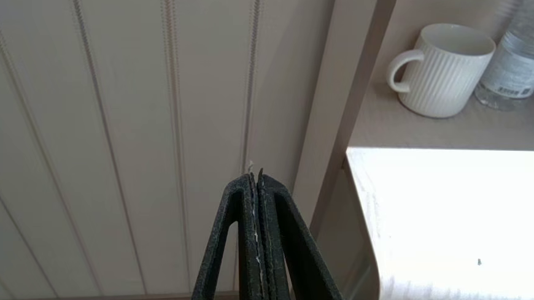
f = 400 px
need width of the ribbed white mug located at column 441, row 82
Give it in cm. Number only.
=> 10.1
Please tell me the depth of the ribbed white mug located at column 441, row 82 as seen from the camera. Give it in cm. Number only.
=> 52.2
